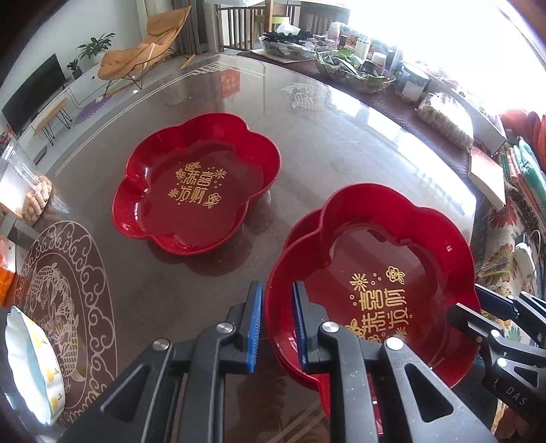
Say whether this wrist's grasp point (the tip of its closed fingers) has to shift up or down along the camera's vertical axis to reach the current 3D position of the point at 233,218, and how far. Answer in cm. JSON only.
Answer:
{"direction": "up", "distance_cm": 5.0}

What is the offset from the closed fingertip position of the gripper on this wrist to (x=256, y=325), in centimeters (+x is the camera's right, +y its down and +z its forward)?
(-0.8, 0.5, -4.5)

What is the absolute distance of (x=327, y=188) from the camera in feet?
0.752

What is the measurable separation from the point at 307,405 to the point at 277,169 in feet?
0.724

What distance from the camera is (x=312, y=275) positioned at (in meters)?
0.147

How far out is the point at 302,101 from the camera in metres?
0.303

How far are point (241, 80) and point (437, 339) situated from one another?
1.622 feet

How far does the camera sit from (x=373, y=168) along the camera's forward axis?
247 mm

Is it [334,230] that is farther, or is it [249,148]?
[249,148]

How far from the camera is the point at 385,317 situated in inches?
5.42

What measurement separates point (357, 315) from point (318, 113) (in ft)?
0.968

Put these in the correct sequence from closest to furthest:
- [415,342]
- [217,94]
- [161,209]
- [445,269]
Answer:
[415,342] < [445,269] < [161,209] < [217,94]

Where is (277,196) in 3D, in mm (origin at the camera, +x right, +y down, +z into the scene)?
(2, -41, 223)

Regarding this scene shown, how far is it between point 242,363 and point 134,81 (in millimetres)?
1994

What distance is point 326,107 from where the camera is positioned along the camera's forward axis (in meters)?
0.299

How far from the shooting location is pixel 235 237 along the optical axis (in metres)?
0.202

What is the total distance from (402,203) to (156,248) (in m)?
0.237

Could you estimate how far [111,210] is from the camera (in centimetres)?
20.9

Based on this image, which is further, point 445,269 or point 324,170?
point 324,170

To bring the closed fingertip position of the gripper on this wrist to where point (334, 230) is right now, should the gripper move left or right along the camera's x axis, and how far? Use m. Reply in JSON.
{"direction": "right", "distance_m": 0.046}

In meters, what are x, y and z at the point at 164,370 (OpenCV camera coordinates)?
(-0.037, 0.046, 0.053)

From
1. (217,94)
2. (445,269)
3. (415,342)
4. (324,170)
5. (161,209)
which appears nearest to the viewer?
(415,342)

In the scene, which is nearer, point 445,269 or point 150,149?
point 445,269

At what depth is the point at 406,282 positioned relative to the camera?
5.90 inches

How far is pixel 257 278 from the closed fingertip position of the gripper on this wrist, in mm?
60

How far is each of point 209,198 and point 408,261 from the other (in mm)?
205

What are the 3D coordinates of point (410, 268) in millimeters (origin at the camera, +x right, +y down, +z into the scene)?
(118, 29, 155)
